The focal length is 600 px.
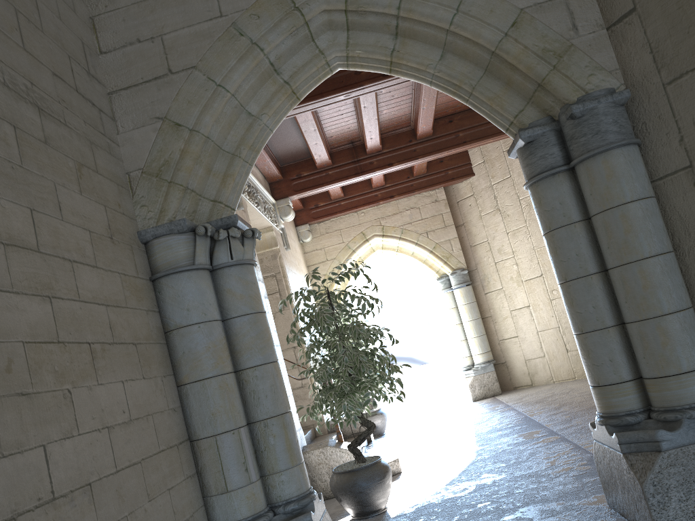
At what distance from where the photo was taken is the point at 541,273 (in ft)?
25.1

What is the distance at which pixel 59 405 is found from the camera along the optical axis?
165cm

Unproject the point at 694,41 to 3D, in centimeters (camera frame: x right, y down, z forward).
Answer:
(130, -93, 225)

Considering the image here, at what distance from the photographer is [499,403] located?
7.18 metres

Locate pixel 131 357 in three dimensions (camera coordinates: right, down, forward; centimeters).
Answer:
(-78, 25, 217)

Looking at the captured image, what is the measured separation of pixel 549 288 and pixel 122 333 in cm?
639

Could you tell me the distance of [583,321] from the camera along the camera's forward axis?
101 inches

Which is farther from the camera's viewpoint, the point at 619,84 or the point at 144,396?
the point at 619,84

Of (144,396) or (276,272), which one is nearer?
(144,396)

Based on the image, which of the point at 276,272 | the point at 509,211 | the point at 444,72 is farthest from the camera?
the point at 509,211

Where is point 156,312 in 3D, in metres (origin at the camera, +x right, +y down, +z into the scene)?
(-0.80, 0.10, 2.53)

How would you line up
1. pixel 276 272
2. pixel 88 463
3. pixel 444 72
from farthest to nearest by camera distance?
pixel 276 272, pixel 444 72, pixel 88 463

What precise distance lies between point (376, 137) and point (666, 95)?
4159mm

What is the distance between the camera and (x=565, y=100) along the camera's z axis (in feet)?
8.21

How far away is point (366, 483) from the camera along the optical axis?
3.67 metres

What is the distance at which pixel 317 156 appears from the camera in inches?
254

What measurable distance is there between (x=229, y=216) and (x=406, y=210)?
5.89 metres

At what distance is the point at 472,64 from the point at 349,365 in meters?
1.88

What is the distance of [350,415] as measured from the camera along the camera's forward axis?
146 inches

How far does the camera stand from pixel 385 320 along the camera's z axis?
33.2ft

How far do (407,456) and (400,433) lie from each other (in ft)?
5.03

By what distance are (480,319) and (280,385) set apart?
5857mm

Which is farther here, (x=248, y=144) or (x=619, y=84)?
(x=248, y=144)
